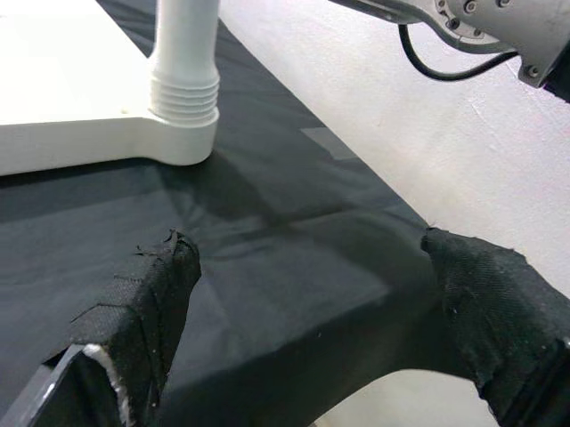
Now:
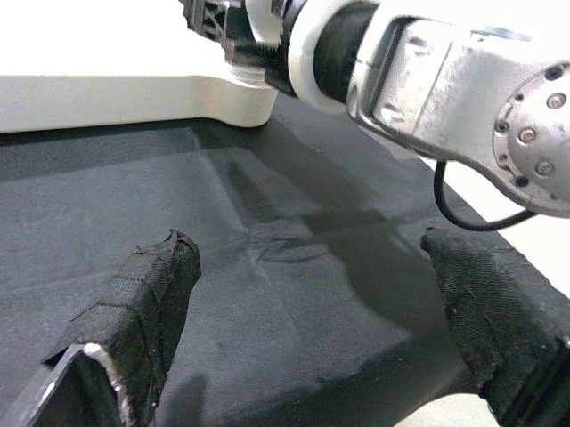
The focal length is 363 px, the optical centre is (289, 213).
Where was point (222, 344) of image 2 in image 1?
hidden
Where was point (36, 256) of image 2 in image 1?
out of view
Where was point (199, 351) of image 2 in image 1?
hidden
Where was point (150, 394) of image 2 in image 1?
on the gripper
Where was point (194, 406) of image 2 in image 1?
hidden
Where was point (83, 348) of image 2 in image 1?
on the gripper
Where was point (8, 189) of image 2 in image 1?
out of view
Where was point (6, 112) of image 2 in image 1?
out of view
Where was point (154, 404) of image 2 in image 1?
on the gripper
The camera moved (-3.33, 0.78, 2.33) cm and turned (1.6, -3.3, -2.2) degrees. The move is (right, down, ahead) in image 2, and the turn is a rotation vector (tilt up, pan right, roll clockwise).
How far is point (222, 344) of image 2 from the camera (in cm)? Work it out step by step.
Same point in image 1: hidden, so can't triangulate
Estimated depth: about 16.9 cm
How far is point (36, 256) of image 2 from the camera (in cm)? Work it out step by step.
Same point in image 1: out of view, so can't triangulate
Estimated depth: about 17.3 cm
